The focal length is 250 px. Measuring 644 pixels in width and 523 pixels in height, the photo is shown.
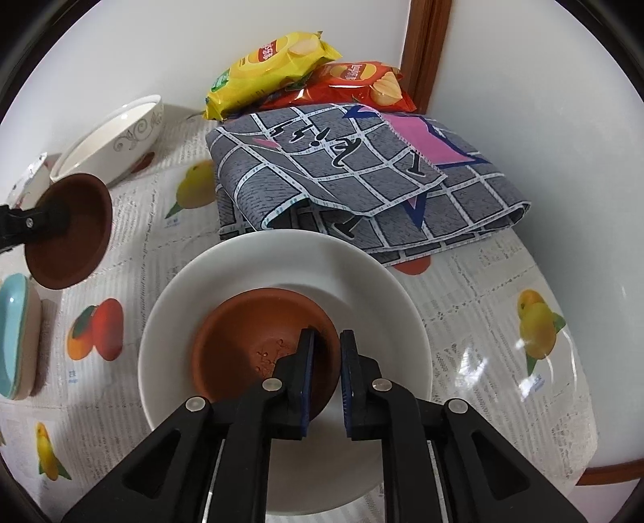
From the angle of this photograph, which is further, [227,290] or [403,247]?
[403,247]

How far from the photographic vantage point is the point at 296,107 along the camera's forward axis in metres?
0.210

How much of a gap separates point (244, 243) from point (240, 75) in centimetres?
26.8

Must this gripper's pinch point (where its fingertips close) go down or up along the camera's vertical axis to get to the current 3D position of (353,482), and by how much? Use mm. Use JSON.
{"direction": "down", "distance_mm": 45}

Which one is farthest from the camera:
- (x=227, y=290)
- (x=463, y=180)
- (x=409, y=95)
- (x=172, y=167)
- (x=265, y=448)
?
(x=409, y=95)

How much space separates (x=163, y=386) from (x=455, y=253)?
21.4 centimetres

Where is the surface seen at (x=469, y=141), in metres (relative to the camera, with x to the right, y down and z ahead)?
(0.251, -0.235, 0.340)

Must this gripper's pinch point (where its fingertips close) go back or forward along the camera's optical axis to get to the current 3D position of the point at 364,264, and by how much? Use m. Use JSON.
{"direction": "back", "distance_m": 0.020}

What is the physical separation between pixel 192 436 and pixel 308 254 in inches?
3.52

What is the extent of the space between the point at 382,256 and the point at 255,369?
0.112 m

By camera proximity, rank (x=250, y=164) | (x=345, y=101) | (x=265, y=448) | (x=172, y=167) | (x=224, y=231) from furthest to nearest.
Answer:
(x=345, y=101), (x=172, y=167), (x=224, y=231), (x=250, y=164), (x=265, y=448)

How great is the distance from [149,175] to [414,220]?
0.287 m

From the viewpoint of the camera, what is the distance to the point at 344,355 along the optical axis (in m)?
0.095

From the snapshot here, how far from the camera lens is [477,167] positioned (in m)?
0.191

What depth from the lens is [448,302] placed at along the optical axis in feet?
0.539

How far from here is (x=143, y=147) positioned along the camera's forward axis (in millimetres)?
210

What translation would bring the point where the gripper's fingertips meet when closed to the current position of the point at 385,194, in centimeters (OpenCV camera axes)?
(4.2, -9.5, 4.3)

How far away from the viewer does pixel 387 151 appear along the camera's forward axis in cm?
20.1

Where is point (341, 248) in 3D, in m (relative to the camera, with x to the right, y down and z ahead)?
(0.006, -0.012, 0.112)

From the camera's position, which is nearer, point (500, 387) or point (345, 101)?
point (500, 387)

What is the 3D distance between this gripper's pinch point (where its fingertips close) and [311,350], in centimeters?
3.2

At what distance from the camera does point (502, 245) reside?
0.640 feet

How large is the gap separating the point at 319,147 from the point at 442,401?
21.5cm

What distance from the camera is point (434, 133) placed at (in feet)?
0.698

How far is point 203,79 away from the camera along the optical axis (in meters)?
0.272

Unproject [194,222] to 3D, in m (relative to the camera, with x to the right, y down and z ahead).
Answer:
(-0.114, -0.044, 0.187)

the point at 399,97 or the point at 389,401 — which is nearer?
the point at 389,401
